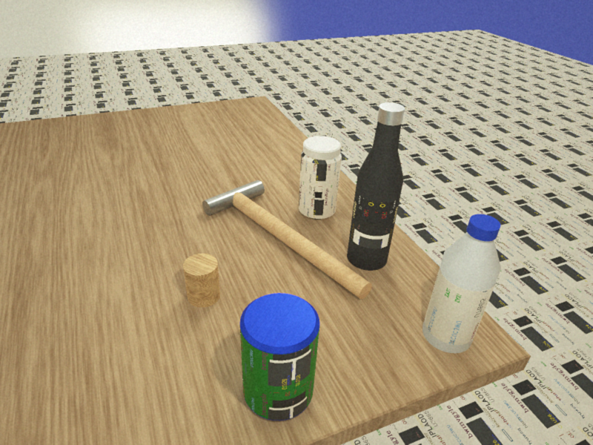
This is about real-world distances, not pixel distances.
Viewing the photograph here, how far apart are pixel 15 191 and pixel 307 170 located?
1.682ft

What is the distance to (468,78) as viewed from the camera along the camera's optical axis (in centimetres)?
408.5

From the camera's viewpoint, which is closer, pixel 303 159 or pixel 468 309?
pixel 468 309

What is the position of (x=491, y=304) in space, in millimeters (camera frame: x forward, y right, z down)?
(1694, 739, 311)

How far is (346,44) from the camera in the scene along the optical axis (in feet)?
16.213

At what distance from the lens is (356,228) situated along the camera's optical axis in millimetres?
613

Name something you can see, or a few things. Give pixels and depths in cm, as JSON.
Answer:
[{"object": "jar", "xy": [319, 176], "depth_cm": 68.6}]

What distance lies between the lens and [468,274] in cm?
45.9

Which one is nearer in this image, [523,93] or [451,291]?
[451,291]

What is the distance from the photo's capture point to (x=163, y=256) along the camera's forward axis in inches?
25.43

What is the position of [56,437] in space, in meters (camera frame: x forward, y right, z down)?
(0.423, -0.227, 0.204)

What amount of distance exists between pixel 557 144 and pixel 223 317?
3.055 meters

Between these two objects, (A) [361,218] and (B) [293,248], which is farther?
(B) [293,248]

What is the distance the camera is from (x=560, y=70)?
14.471 ft

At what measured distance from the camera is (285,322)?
1.333 ft

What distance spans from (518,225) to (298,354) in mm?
2048

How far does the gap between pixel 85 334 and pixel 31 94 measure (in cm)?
345.6

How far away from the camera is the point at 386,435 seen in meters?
1.251
